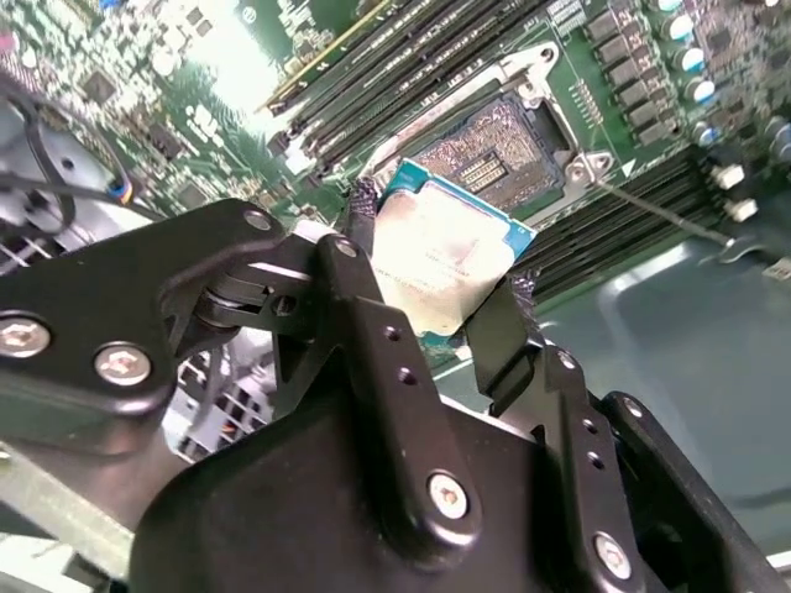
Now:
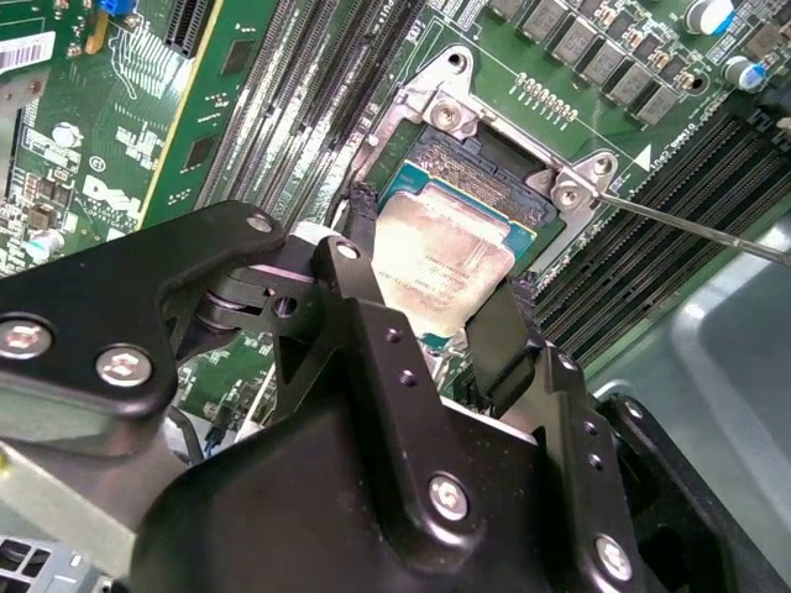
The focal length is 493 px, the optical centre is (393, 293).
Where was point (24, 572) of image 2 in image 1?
hidden
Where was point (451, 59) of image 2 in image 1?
[544, 51]
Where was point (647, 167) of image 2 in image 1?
[627, 174]
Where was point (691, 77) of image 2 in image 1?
[674, 124]
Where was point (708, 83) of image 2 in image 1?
[682, 132]
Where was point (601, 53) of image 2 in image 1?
[635, 86]
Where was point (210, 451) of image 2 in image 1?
hidden
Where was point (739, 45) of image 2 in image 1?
[707, 115]
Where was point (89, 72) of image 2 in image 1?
out of view
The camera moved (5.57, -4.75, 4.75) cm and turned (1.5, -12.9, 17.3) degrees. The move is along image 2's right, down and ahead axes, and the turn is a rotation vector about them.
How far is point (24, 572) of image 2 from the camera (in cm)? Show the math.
Match in image 1: hidden, so can't triangulate
Depth ~ 20.7 cm
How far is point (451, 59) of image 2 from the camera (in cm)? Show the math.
Match in image 1: (544, 51)
Lens distortion: small
Without the rotation = (544, 51) rotated by (-1.5, 12.9, -17.3) degrees = (585, -6)
Disparity in x = 585 - 451 = 134 px
Pixels from centre = 585 - 393 = 192 px
Depth = (focal length * move right - pixels from centre * move ahead) / disparity = (493 * 5.57 - 192 * 4.75) / 134 = (2746.01 - 912) / 134 = 1834.01 / 134 = 13.7 cm
